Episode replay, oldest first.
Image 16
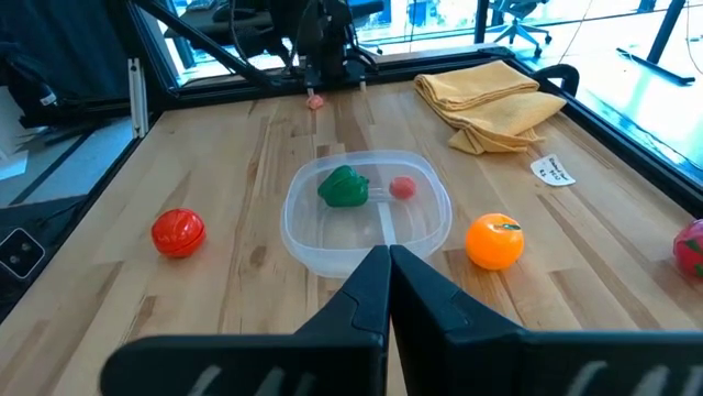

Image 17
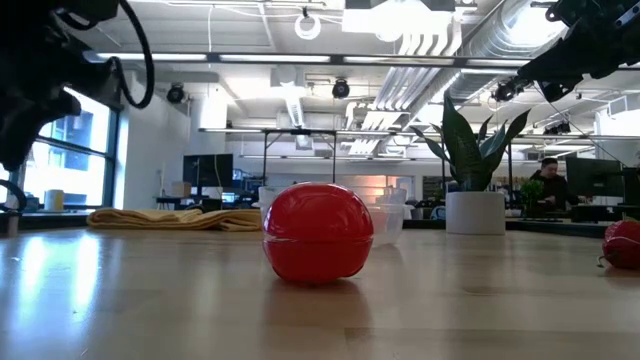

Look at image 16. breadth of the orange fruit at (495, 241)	5.3 centimetres
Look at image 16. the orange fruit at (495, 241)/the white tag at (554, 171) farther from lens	The white tag
